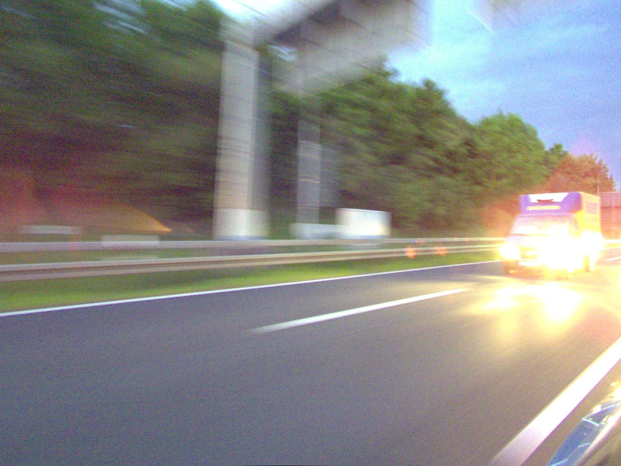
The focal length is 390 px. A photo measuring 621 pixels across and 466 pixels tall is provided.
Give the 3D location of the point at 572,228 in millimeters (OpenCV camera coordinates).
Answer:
(8813, -158, 13643)

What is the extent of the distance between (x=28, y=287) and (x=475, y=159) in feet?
113

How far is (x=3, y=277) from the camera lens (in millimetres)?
7000

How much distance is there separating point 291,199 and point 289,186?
30.4 inches

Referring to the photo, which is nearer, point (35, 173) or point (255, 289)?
point (255, 289)

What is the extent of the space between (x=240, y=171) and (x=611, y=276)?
13.0 meters

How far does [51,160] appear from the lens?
12219 millimetres

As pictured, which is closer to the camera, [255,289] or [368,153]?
[255,289]

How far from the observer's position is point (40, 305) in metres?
7.15

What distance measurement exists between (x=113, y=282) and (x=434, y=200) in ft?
77.0

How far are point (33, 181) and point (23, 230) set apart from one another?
187 cm

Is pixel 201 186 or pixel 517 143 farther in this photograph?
pixel 517 143

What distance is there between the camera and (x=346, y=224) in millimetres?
18023

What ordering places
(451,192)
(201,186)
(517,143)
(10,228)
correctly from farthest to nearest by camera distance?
1. (517,143)
2. (451,192)
3. (201,186)
4. (10,228)

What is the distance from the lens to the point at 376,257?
1613cm

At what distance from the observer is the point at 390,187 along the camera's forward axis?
25.6 metres

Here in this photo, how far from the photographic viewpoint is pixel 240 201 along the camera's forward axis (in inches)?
499

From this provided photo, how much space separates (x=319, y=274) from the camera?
12.6 m

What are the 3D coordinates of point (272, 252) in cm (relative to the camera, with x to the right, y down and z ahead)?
(-133, 65, 1322)

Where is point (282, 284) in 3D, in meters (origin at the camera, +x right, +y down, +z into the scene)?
(-0.77, 1.35, 10.50)

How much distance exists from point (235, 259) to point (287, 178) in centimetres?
1055

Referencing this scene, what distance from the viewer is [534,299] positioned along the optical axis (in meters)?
8.97

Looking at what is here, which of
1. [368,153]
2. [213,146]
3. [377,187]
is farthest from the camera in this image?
[368,153]
